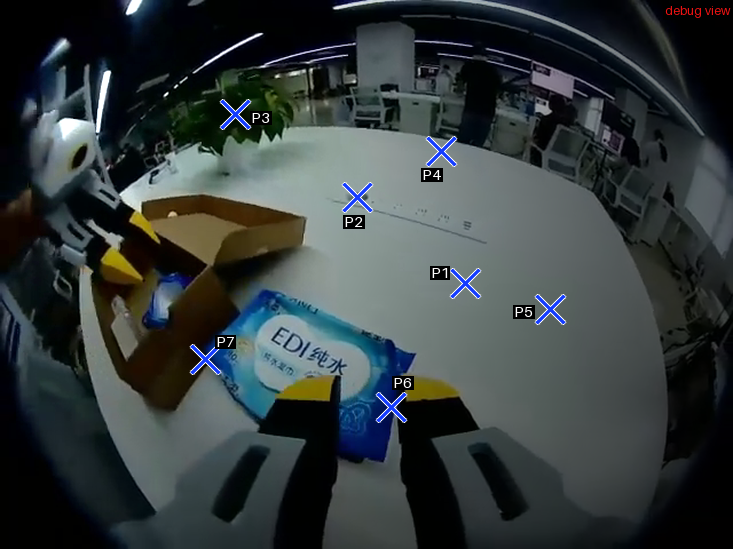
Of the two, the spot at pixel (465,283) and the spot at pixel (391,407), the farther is the spot at pixel (465,283).
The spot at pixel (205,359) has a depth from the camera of 8.4 in.
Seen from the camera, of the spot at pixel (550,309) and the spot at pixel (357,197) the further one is the spot at pixel (357,197).
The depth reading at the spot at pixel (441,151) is 26.7 in.
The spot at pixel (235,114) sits 18.6 in from the camera.
